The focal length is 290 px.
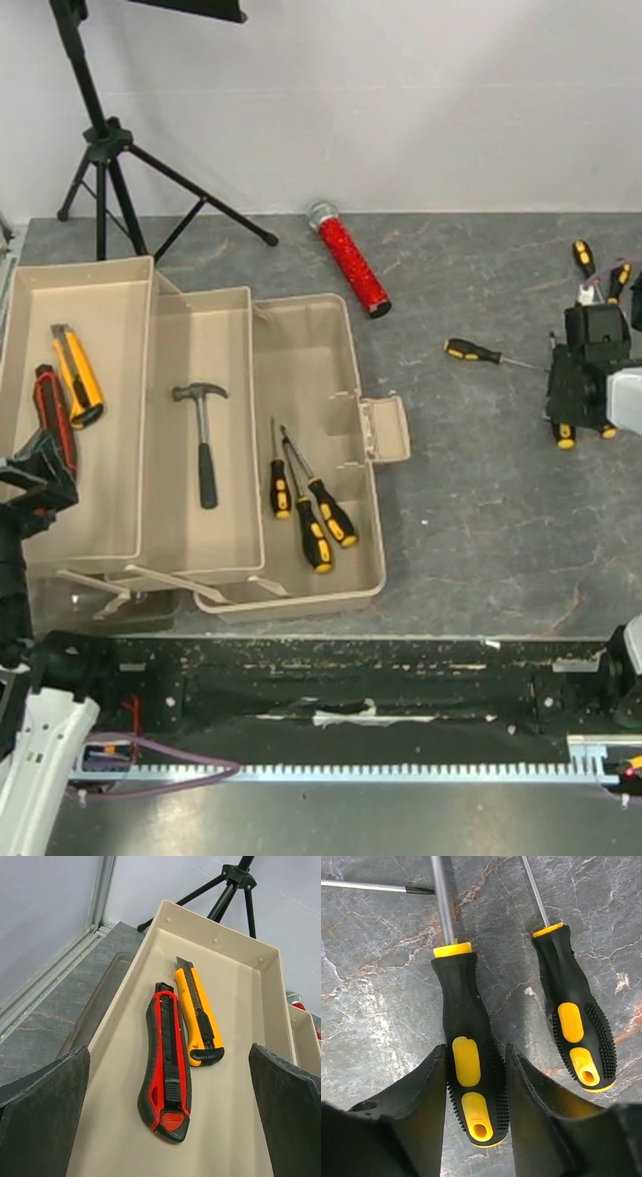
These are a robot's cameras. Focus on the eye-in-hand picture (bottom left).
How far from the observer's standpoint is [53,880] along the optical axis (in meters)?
0.52

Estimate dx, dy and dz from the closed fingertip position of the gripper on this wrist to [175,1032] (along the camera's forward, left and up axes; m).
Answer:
(0.108, -0.009, 0.005)

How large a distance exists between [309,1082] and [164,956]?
28.5cm

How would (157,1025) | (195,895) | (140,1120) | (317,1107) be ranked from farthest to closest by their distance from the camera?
(195,895), (157,1025), (140,1120), (317,1107)

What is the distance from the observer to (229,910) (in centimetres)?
67.5

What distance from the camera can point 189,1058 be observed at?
24.8 cm

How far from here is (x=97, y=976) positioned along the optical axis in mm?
601

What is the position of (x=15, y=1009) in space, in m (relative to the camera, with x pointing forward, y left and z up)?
(0.510, 0.250, 0.013)

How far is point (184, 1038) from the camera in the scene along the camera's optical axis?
0.843 ft

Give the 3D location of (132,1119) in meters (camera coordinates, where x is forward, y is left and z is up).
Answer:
(0.209, 0.020, -0.074)

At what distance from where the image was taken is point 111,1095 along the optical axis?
215 millimetres

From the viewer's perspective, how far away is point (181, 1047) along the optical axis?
0.811 ft

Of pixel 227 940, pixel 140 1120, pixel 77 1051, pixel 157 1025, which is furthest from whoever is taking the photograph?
pixel 227 940

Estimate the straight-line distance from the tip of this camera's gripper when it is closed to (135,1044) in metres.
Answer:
0.11

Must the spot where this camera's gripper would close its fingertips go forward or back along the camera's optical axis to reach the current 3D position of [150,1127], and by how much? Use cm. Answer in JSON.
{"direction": "forward", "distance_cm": 5.4}

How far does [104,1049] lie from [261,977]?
0.813 ft

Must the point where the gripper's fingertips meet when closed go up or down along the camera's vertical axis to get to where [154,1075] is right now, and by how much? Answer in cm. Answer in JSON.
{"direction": "down", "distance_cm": 2.6}

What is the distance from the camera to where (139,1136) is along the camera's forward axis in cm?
20.2

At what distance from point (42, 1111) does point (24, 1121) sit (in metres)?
0.01

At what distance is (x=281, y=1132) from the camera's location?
106mm

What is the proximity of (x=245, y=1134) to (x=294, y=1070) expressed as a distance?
0.15 metres

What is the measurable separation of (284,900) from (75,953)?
0.48m

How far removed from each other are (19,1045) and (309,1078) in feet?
1.43

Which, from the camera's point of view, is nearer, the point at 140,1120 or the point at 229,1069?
the point at 140,1120

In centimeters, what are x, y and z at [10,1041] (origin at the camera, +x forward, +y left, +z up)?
(44.3, 22.5, -3.8)

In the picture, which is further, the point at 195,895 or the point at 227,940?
the point at 195,895

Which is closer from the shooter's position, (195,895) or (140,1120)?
(140,1120)
